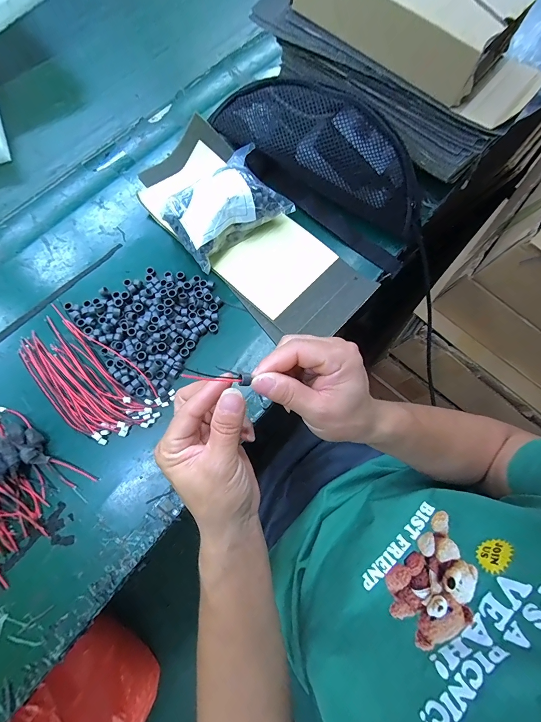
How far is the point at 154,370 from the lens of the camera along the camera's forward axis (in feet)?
1.13

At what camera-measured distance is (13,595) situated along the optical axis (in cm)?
28.8

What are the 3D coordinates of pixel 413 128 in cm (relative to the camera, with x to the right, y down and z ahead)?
(17.6, -28.5, 39.7)

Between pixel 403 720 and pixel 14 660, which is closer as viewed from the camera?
pixel 403 720

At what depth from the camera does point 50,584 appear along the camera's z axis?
290 millimetres

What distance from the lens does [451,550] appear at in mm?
257

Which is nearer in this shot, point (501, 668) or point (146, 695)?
point (501, 668)

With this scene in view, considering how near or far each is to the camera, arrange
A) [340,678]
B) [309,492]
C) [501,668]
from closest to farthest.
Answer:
[501,668], [340,678], [309,492]

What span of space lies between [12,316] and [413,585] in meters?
0.48

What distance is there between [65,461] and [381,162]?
46.3cm

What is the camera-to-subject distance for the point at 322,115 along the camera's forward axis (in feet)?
1.19

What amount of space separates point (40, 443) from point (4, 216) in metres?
0.29

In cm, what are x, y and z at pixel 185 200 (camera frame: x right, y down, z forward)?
(-9.5, -17.8, 35.9)

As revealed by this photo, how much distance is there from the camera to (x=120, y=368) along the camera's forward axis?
34.3 cm

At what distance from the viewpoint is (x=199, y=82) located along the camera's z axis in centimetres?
47.2

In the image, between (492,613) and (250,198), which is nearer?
(492,613)

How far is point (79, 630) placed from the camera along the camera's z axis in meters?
0.28

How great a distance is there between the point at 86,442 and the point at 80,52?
0.58m

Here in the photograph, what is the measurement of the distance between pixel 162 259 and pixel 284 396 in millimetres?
259

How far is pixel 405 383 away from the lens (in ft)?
2.37

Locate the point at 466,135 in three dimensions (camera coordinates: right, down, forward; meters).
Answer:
(0.229, -0.263, 0.378)

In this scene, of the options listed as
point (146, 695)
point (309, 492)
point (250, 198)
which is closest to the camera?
point (250, 198)

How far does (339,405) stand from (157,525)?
21.6 centimetres
